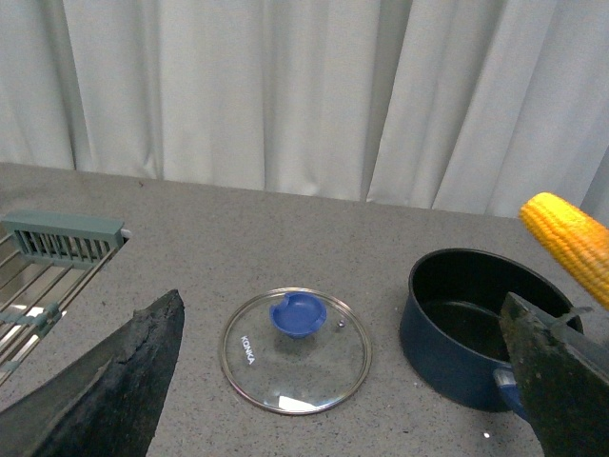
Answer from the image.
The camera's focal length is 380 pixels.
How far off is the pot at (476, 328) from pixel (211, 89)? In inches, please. 21.4 in
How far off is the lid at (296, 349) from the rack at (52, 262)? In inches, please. 18.1 in
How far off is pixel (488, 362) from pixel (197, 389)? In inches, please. 10.8 in
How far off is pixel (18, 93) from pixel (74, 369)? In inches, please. 32.3 in
